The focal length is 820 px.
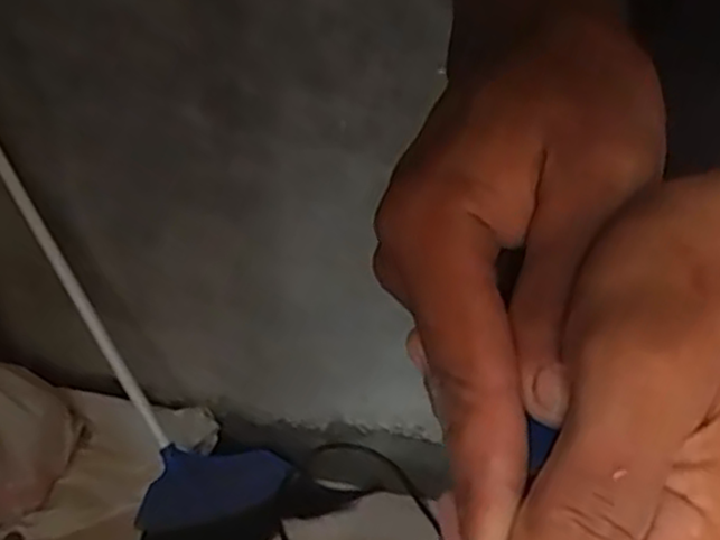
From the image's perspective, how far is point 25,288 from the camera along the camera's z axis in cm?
130.3

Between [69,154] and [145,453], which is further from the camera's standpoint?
[145,453]

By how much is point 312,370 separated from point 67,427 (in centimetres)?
39.3

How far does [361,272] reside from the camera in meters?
1.060

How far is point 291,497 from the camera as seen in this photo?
117.8cm

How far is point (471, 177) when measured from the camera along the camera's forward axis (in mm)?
205

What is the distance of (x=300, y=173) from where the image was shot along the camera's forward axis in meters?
0.995

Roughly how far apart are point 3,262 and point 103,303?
10.39 inches

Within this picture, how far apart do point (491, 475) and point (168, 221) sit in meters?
1.062

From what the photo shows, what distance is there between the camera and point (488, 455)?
0.610 ft

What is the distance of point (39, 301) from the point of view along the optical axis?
1.324 meters

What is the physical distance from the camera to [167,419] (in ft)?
4.106

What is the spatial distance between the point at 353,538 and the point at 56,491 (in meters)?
0.464

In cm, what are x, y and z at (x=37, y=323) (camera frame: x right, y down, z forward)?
(-52.1, 8.6, 131.5)

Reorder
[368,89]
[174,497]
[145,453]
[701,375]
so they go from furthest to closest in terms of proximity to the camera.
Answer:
1. [145,453]
2. [174,497]
3. [368,89]
4. [701,375]

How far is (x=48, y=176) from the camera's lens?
1.134 metres

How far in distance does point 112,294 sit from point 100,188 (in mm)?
150

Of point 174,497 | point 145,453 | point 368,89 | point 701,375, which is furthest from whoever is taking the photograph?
point 145,453

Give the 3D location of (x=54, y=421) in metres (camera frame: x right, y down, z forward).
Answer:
(-0.456, 0.226, 1.209)

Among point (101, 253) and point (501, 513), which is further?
point (101, 253)

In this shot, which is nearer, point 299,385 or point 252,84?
point 252,84

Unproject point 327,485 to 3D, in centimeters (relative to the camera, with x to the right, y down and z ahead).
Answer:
(-4.8, 31.9, 120.2)

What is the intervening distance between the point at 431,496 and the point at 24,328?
68.6 centimetres
